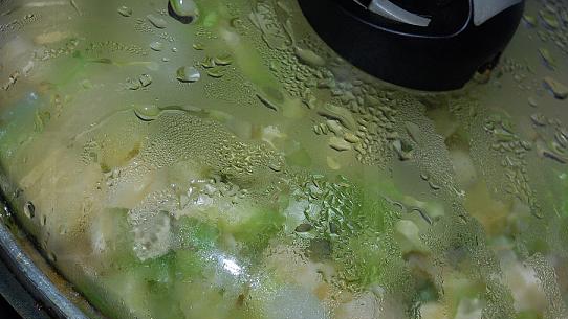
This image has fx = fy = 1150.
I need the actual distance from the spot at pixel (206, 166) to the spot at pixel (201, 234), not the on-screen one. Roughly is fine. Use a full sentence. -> The Euclidean distance from the spot at pixel (206, 166) to the spot at pixel (201, 234) measures 2 cm.
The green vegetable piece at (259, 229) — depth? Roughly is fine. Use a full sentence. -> From the look of it, the green vegetable piece at (259, 229) is 34 cm from the camera.
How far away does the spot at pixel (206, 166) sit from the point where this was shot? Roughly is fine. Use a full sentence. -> Measured from the camera, the spot at pixel (206, 166) is 34 cm away.
